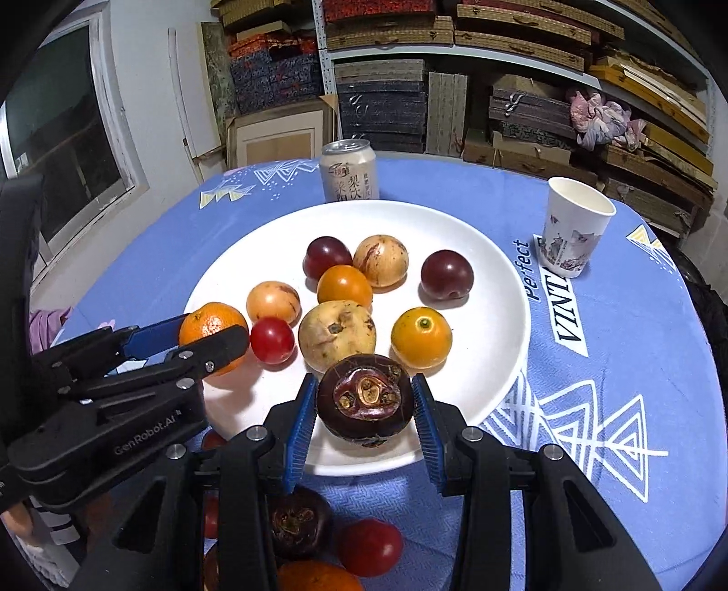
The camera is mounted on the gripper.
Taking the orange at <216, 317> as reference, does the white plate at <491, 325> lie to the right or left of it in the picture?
right
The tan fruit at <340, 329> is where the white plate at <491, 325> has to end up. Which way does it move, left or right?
left
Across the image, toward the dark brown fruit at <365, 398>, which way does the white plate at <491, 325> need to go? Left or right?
left
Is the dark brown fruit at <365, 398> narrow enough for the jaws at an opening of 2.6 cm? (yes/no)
no
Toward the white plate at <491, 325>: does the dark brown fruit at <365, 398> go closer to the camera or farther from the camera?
farther
